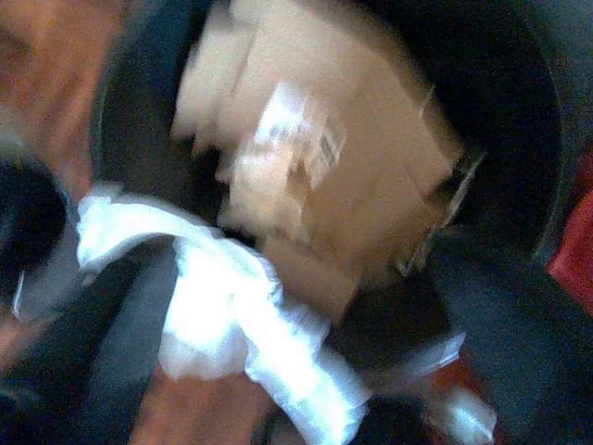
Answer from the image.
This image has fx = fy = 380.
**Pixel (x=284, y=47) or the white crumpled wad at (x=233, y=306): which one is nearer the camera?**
The white crumpled wad at (x=233, y=306)

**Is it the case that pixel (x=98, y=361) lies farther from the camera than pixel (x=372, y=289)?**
No

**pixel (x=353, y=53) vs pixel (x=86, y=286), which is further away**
Pixel (x=353, y=53)

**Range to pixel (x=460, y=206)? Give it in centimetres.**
31.2 cm

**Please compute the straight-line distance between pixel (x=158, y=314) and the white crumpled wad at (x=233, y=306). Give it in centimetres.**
3.3 cm

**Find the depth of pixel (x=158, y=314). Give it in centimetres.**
9.0 cm

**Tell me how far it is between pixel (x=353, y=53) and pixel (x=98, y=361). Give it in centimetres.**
30.2 cm

